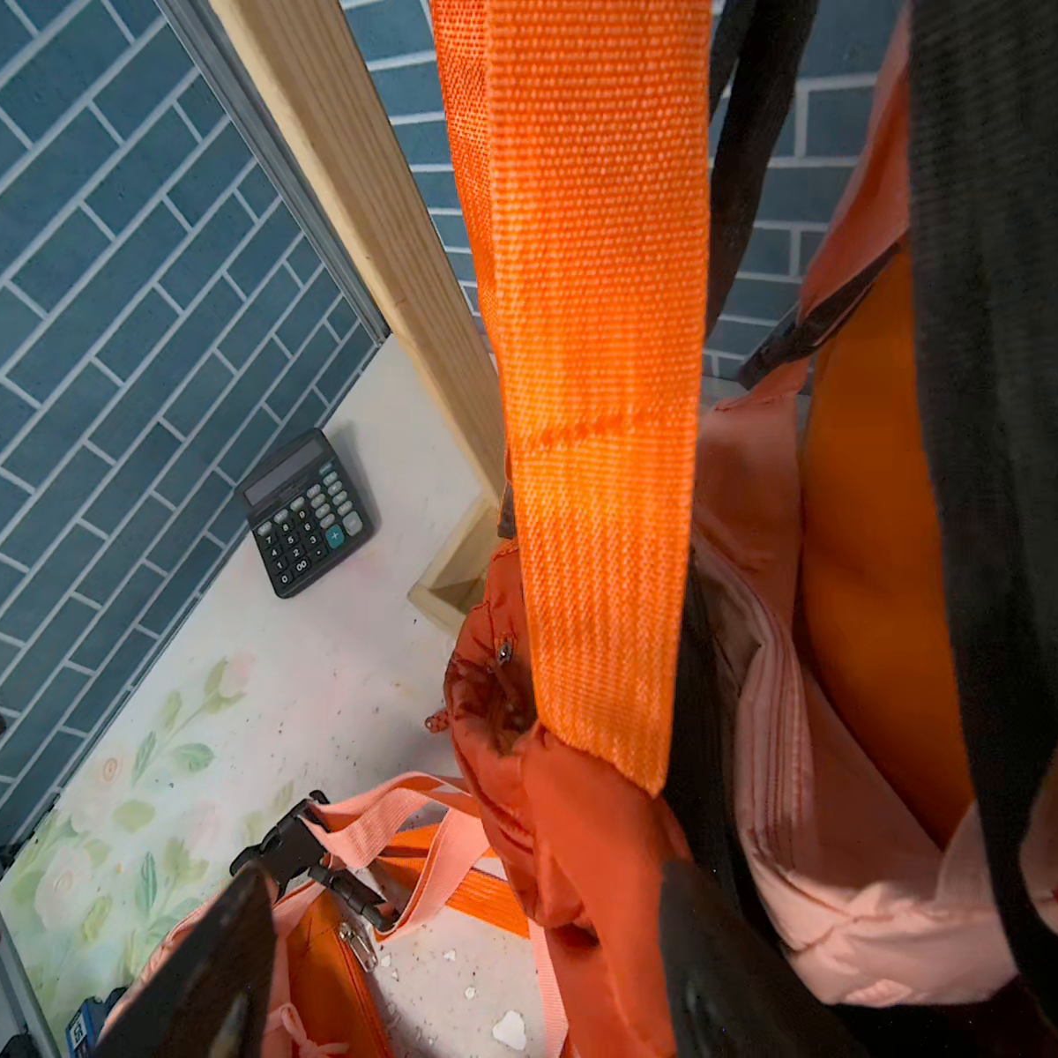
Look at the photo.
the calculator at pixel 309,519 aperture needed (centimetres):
12
